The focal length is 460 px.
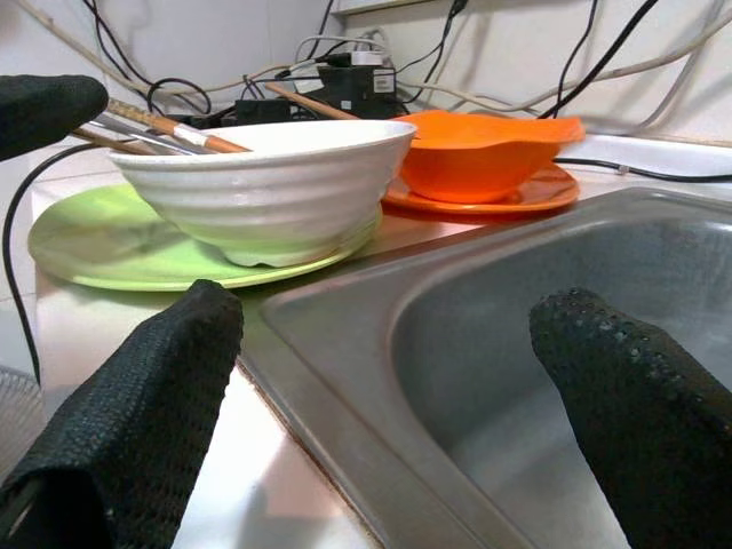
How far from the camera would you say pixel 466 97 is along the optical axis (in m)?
0.66

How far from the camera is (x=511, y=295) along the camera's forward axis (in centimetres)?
31.6

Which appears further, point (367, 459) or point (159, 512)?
point (367, 459)

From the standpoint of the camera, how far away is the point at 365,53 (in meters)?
0.73

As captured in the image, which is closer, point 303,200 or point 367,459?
point 367,459

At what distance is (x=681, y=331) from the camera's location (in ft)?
1.26

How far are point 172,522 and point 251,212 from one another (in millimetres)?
151

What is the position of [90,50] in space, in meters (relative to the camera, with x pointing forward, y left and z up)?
(0.695, 0.418, 0.332)

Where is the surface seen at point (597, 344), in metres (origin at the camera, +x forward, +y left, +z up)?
(0.080, -0.041, -0.013)

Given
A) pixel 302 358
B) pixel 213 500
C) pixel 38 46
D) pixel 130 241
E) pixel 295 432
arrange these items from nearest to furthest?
1. pixel 213 500
2. pixel 295 432
3. pixel 302 358
4. pixel 130 241
5. pixel 38 46

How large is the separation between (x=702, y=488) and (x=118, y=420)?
7.7cm

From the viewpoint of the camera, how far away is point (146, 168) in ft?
0.64

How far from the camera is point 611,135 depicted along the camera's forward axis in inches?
20.77

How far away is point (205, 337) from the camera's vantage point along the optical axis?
0.266 ft

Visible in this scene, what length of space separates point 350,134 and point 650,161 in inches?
14.07

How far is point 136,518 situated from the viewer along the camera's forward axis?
0.195 ft

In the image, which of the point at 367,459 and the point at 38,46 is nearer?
the point at 367,459

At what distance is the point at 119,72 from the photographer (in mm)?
722

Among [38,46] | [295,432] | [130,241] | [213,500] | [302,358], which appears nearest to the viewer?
[213,500]

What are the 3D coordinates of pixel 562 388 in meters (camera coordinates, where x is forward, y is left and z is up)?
(0.091, -0.039, -0.024)

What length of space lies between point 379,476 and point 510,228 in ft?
0.81

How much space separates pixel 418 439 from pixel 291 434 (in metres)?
0.04

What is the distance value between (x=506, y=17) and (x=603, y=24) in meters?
0.14
